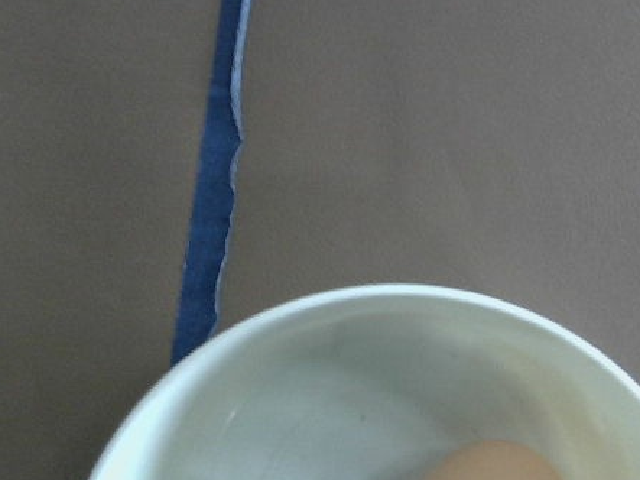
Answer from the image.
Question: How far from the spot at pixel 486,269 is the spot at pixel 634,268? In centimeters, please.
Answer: around 3.8cm

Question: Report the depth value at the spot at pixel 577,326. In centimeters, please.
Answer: around 16.6cm

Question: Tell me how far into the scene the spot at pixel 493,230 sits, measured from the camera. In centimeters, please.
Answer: around 16.6cm

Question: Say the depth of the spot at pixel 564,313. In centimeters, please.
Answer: around 16.6cm

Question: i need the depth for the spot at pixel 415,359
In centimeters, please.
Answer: around 16.3cm

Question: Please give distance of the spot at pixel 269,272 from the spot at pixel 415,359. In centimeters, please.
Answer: around 4.2cm

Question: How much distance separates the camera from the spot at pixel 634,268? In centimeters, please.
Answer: around 16.6cm

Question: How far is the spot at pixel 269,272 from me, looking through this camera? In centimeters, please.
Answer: around 16.7cm

